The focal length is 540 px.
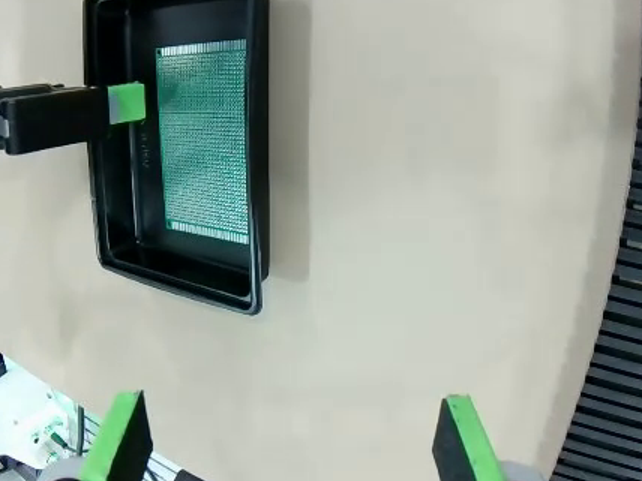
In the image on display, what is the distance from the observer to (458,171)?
9.61 inches

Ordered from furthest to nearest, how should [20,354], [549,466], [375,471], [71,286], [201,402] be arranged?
[20,354] → [71,286] → [201,402] → [375,471] → [549,466]

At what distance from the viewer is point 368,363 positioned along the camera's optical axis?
0.981 ft

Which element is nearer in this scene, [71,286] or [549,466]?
[549,466]

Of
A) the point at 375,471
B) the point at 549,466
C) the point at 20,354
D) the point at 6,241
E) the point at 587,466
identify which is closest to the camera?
the point at 587,466

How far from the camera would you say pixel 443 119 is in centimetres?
24.1

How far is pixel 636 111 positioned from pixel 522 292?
0.100m

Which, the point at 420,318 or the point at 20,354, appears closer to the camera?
the point at 420,318

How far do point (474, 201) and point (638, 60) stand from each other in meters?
0.100

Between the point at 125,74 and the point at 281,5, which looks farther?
the point at 125,74

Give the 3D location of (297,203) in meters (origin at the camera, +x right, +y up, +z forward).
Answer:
(-0.013, 0.021, 0.295)

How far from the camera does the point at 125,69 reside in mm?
326

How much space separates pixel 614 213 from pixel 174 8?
0.267m

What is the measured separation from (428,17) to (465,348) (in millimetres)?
164

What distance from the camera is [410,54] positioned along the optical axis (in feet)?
0.787

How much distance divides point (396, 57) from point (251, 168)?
0.298ft

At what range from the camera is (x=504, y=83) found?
22.1cm

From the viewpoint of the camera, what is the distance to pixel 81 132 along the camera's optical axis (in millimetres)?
266

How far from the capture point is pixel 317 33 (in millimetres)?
260

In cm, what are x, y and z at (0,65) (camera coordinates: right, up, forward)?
(-29.6, 16.7, 41.9)

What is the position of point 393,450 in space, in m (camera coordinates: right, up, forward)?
(0.045, -0.127, 0.306)

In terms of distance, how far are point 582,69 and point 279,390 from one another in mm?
260

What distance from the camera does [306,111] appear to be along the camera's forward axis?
276mm
